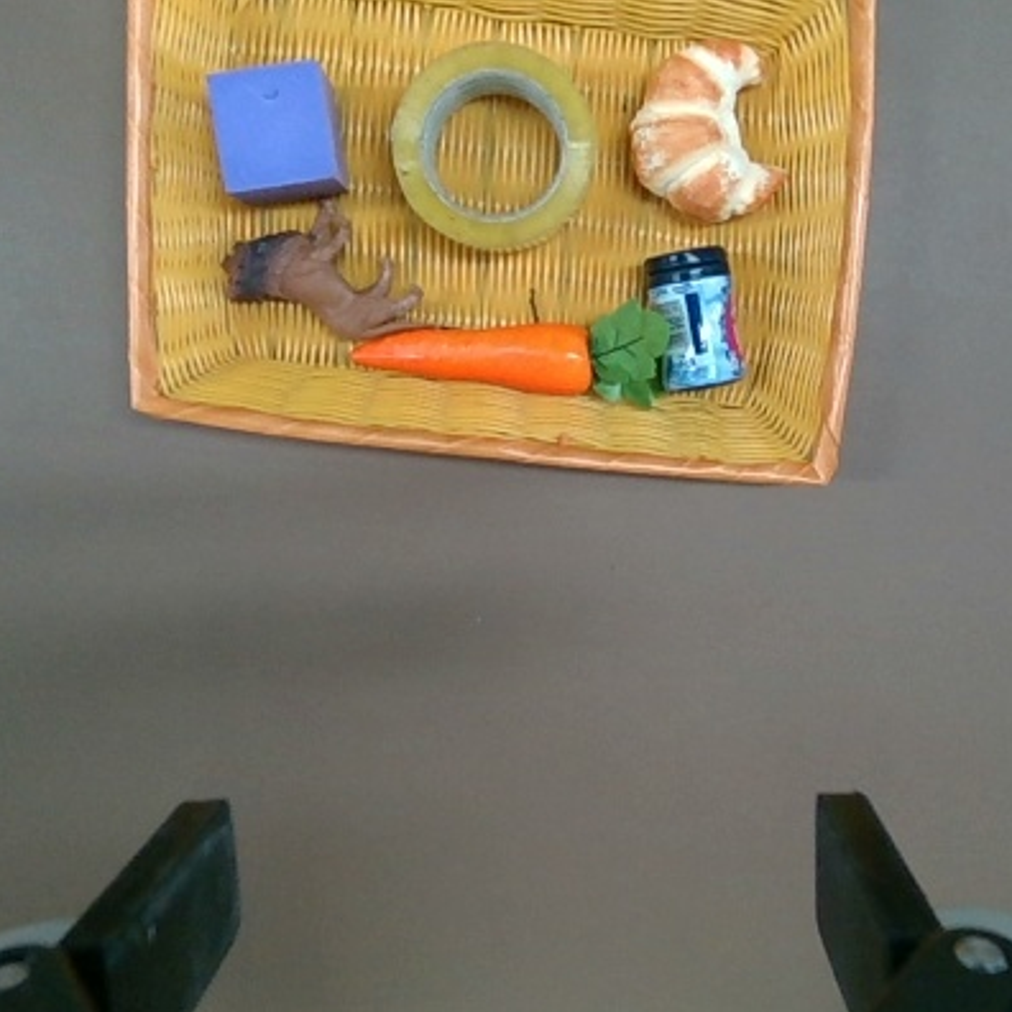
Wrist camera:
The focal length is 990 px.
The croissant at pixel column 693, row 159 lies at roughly 0.552 meters from the camera.
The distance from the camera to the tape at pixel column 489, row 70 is 0.541 meters.
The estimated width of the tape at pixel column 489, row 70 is 0.111 meters.
